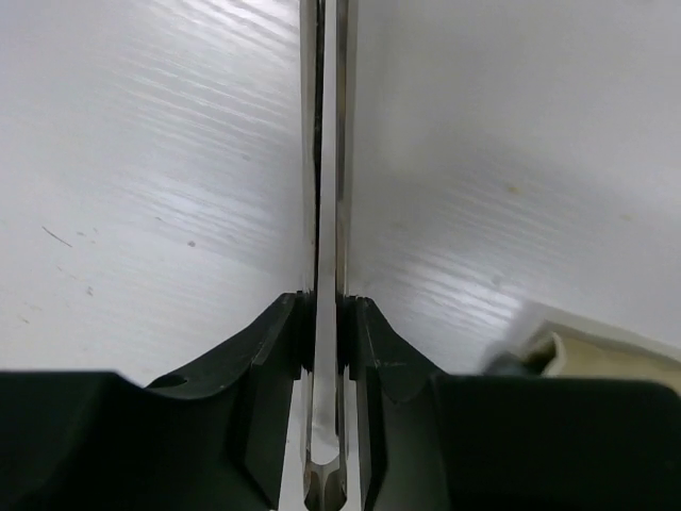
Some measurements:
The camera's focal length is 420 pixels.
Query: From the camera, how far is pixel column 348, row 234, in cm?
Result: Roughly 15.1 centimetres from the viewpoint.
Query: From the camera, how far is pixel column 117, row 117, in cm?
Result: It's roughly 13.3 centimetres from the lens.
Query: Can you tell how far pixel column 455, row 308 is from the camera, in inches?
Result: The depth is 6.5 inches.
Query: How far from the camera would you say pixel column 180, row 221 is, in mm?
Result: The camera is 150 millimetres from pixel column 180, row 221.
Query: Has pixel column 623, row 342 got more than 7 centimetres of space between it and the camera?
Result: yes
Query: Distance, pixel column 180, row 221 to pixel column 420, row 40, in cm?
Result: roughly 10.0 centimetres
